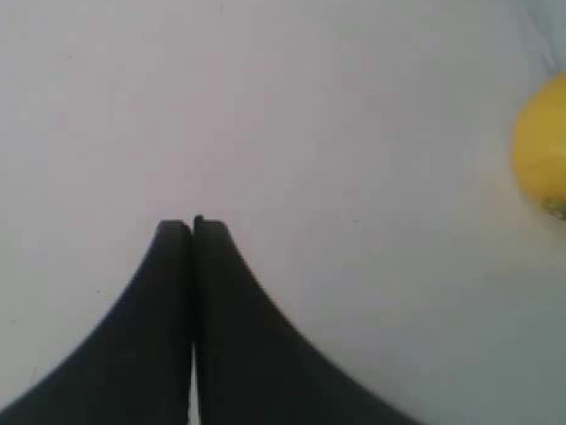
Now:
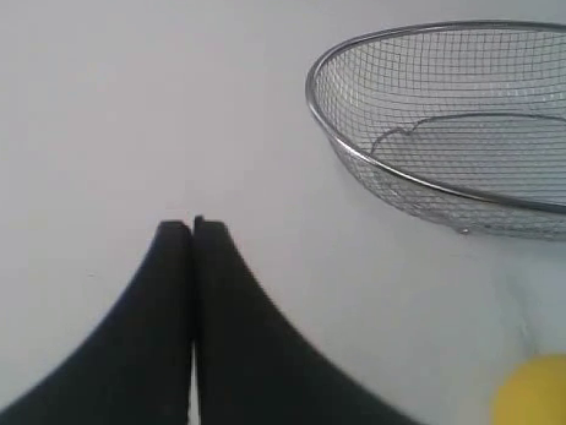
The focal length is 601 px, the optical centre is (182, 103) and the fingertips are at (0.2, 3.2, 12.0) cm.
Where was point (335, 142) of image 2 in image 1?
out of view
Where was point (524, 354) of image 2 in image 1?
[547, 77]
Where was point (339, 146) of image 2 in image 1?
out of view
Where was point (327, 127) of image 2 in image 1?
out of view
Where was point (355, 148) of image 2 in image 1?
out of view
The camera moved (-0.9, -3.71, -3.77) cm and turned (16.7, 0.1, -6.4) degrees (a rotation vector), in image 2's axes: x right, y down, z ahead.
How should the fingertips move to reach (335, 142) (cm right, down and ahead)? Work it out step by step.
Match in image 1: out of view, so can't triangulate
Depth ≈ 36.2 cm
Right of the camera = (x - centre x) × depth / focal length = (335 - 182) × 36.2 / 601 = 9.2 cm
Down from the camera = (y - centre y) × depth / focal length = (142 - 103) × 36.2 / 601 = 2.3 cm
From the fingertips = (right, down, depth) - fingertips = (9.2, 2.3, 36.2) - (0.2, 3.2, 12.0) = (9.0, -0.9, 24.2) cm
Between the fingers? no
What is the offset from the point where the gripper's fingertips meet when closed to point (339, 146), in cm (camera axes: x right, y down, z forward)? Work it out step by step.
Match in image 1: out of view, so can't triangulate
Depth ≈ 36.2 cm
Right of the camera = (x - centre x) × depth / focal length = (339 - 182) × 36.2 / 601 = 9.5 cm
Down from the camera = (y - centre y) × depth / focal length = (146 - 103) × 36.2 / 601 = 2.6 cm
From the fingertips = (right, down, depth) - fingertips = (9.5, 2.6, 36.2) - (0.2, 3.2, 12.0) = (9.3, -0.6, 24.2) cm
Between the fingers? no
